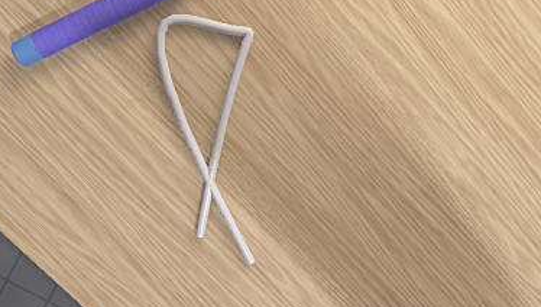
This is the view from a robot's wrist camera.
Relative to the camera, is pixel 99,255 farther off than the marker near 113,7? yes
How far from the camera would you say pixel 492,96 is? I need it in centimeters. About 35.4 centimeters from the camera.
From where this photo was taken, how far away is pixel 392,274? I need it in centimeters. It's about 37.7 centimeters away.
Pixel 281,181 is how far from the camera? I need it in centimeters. It's 35.9 centimeters away.
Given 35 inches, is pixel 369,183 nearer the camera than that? yes
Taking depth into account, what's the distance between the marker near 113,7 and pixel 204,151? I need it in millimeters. Roughly 101 millimeters.
